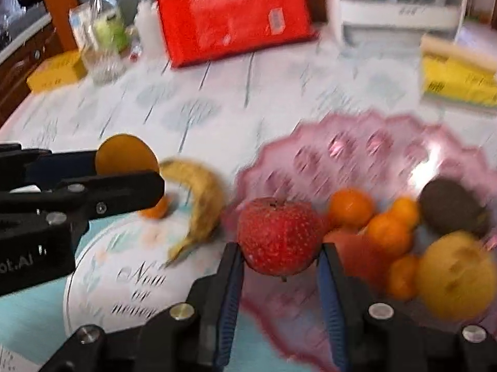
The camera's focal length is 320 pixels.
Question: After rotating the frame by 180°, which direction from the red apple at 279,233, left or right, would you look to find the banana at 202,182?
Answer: right

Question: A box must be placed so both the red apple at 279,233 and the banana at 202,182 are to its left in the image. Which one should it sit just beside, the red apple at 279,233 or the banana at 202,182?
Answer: the red apple

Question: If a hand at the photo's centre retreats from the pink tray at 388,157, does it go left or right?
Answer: left

